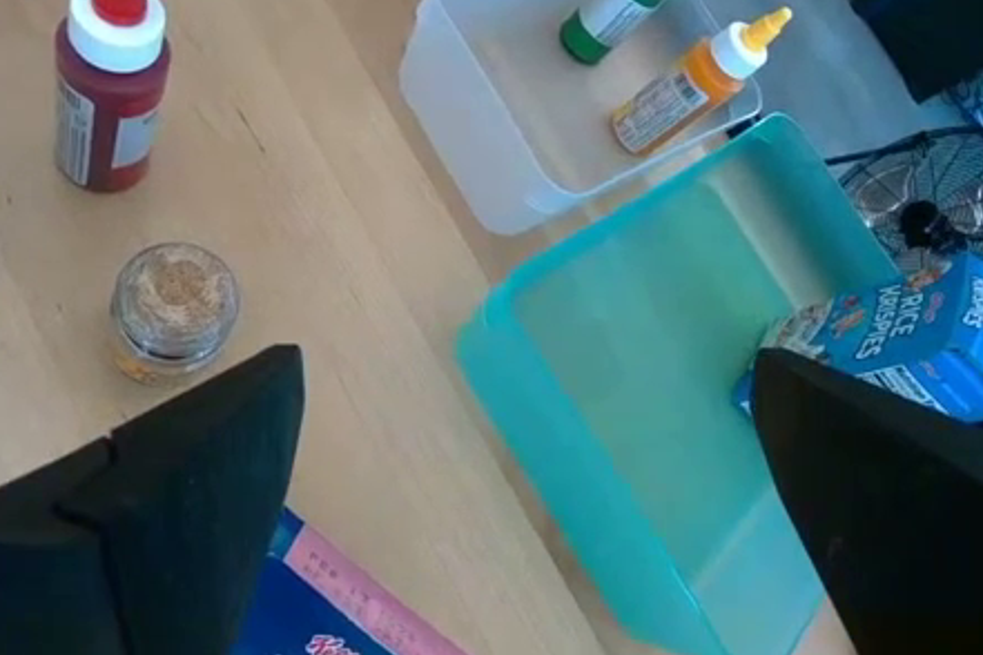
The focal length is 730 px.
If you set aside whichever of the red bottle at pixel (110, 72) and the orange-capped bottle at pixel (694, 94) is farther from the camera, is the orange-capped bottle at pixel (694, 94) what remains?
[1] yes
[2] no
=> [2] no
To list the orange-capped bottle at pixel (694, 94) after the small jar at pixel (174, 306) when naming things across the image from one edge to the other, which edge, right or left, do you begin at?
[1] left
[2] right
=> [1] left
Treating the picture as a map oriented with north at the top, which is further south: the small jar at pixel (174, 306) or the orange-capped bottle at pixel (694, 94)?
[1] the orange-capped bottle
[2] the small jar
=> [2] the small jar
Dragging both straight at the camera, does the red bottle at pixel (110, 72) reach it before the orange-capped bottle at pixel (694, 94)?
[1] no
[2] yes
=> [2] yes
Relative to the red bottle at pixel (110, 72), is a leftward gripper move in the camera view a move toward or away from it?
[1] toward
[2] away from
=> [1] toward
If someone blew on the blue box at pixel (917, 339) from the side facing the middle of the photo, which way would it drift in the image, right or left?
[1] left
[2] right
=> [2] right
